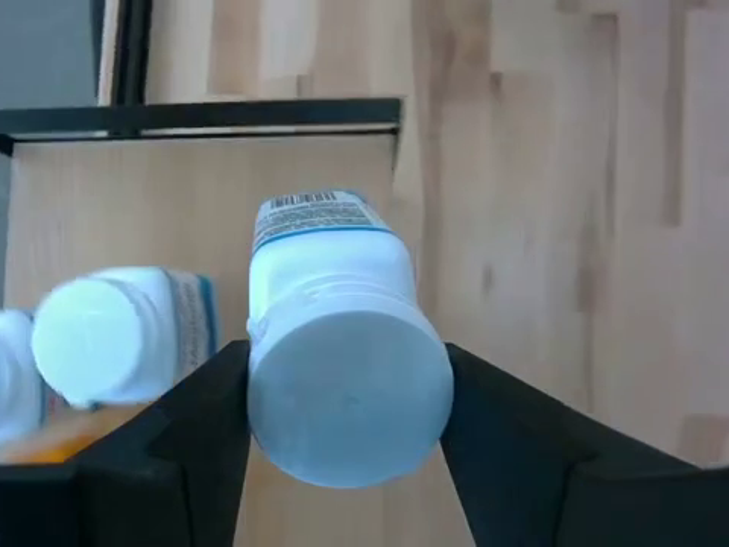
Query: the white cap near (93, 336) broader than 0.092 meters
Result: No
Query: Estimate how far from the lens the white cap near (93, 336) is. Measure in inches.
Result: 6.1
